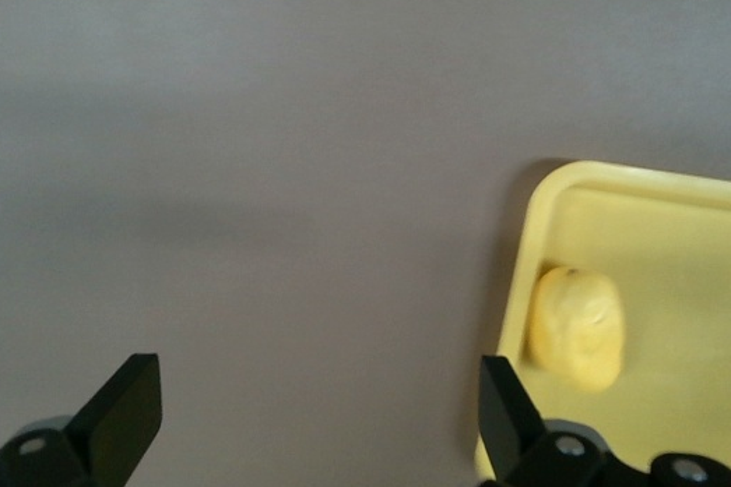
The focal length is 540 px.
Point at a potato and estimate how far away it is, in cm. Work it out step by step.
Location: (576, 325)
Edges: (570, 380), (586, 271)
Size in the image = √((586 - 570)² + (380 - 271)²) = 110 px
Real size ≈ 7.9 cm
Distance from the camera = focal length × real size / size in the image = 540 × 7.9 / 110 = 38.8 cm
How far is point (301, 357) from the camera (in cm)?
44.0
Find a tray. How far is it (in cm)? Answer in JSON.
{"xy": [696, 250], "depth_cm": 38.6}
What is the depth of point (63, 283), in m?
0.46
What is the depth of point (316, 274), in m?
0.43
